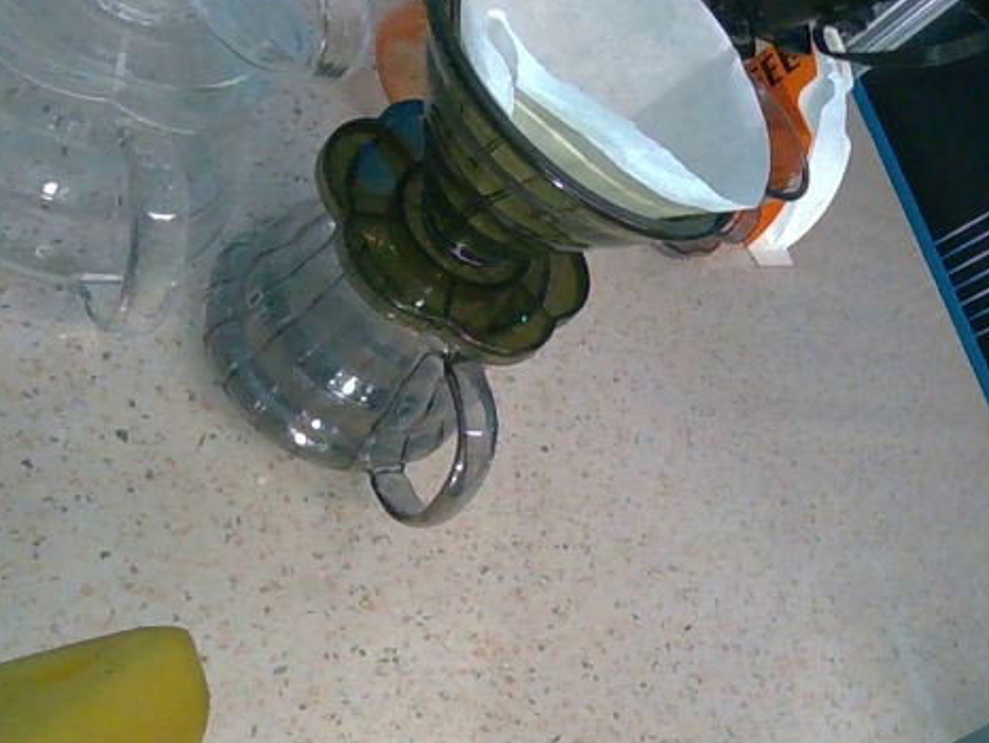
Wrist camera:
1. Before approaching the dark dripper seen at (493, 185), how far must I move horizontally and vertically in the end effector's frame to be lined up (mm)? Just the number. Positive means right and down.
[-30, -20]
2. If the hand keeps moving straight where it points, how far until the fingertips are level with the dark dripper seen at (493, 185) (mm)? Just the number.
140
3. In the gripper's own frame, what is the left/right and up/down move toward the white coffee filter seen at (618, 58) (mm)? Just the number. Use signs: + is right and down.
[2, -44]
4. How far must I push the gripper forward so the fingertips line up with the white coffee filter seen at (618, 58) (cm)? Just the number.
20.3
